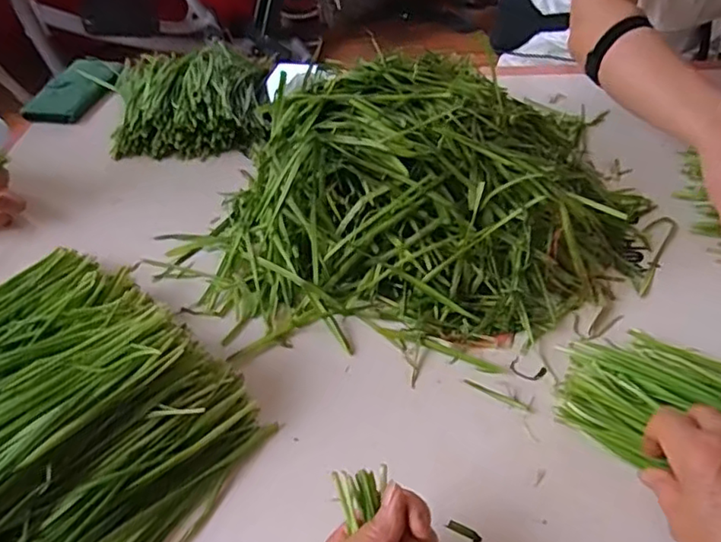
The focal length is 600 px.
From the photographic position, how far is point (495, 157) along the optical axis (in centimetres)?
56.1

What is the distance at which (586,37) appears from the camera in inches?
28.62

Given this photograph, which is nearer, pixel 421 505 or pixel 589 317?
pixel 421 505

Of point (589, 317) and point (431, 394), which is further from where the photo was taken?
point (589, 317)

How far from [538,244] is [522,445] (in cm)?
18.2

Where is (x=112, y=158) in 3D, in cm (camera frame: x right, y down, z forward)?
(-31.3, -14.2, 75.3)

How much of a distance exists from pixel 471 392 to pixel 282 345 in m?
0.165

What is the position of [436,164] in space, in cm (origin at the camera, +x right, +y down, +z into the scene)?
(7.0, -9.7, 54.5)

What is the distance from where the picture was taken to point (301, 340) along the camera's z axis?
520 mm

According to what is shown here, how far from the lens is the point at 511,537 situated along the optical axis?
0.395 m

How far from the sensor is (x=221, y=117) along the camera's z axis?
725 mm

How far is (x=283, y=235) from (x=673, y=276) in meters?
0.369

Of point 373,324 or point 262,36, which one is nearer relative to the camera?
point 373,324

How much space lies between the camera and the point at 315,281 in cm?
54.9

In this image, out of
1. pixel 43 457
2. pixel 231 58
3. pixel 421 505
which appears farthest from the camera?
pixel 231 58

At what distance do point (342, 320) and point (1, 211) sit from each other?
0.392 meters

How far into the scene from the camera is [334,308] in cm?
53.7

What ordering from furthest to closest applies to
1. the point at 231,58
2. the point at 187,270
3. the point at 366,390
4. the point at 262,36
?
the point at 262,36, the point at 231,58, the point at 187,270, the point at 366,390

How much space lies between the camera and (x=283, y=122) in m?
0.603

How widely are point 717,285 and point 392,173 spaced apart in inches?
12.48

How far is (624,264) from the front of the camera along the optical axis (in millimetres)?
570

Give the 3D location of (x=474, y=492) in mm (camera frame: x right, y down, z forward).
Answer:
(80, 155, 418)

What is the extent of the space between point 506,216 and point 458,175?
5.7 cm
